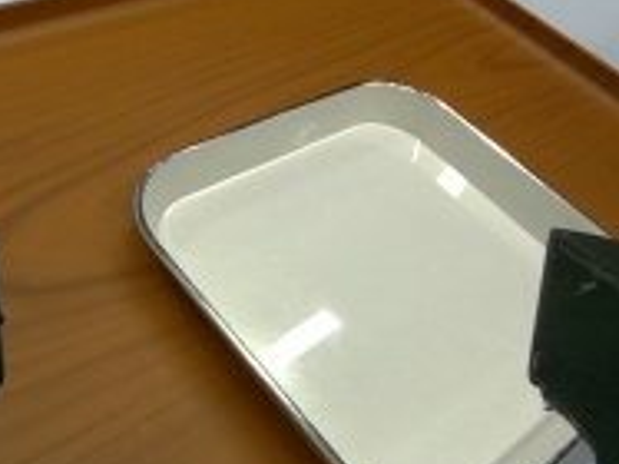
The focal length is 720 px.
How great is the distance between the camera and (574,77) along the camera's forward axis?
385 millimetres

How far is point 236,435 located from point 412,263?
0.321ft

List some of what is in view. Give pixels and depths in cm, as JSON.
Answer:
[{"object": "dish", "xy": [355, 296], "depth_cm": 25.0}]

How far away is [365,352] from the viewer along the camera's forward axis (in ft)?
0.775

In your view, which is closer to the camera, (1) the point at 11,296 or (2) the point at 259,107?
(1) the point at 11,296

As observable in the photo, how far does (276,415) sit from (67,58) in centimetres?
17.5

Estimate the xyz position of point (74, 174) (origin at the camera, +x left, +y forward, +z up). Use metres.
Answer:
(0.085, 0.250, 0.021)

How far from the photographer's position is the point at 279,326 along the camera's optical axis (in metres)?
0.233

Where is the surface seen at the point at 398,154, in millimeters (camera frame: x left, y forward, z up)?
(-36, 309, 33)

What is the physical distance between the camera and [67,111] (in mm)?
269

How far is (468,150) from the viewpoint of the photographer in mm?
310

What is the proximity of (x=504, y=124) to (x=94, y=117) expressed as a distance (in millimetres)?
187

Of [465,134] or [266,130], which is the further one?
[465,134]

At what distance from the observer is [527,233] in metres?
0.298

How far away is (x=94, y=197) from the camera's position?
0.245 metres

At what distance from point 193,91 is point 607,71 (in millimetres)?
213

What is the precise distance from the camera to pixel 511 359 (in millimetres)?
252

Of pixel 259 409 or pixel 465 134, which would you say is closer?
pixel 259 409
